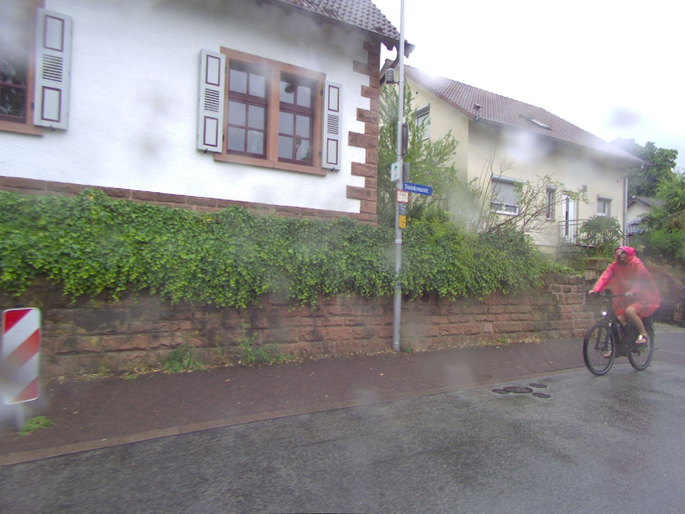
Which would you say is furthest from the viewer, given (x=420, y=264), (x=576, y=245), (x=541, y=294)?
(x=576, y=245)

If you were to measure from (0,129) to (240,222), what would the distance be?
13.2ft

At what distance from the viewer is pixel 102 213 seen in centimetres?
517

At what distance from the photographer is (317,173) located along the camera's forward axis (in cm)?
889

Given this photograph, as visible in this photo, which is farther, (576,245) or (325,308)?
(576,245)

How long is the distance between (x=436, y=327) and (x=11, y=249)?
6446 mm

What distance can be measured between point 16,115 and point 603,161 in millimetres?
21350

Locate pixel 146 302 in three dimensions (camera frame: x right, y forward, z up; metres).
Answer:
(-2.54, 5.32, -0.57)

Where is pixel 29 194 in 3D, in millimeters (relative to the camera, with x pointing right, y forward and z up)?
(-3803, 4951, 726)

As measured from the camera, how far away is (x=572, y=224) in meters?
18.5

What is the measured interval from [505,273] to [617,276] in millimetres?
2037

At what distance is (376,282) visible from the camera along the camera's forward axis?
7122 millimetres

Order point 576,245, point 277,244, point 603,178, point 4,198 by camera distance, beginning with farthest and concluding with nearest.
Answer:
point 603,178 → point 576,245 → point 277,244 → point 4,198

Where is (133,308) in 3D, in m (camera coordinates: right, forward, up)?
(-2.65, 5.20, -0.62)

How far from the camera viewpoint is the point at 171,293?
5.48 meters

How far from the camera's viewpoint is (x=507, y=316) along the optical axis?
8.69m

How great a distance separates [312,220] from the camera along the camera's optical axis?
6744mm

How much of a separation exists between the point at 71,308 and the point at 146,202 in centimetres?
157

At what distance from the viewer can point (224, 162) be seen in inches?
312

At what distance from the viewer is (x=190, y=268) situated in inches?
219

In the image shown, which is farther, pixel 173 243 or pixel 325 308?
pixel 325 308

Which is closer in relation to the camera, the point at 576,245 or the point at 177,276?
the point at 177,276

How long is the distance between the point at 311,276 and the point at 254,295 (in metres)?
0.94
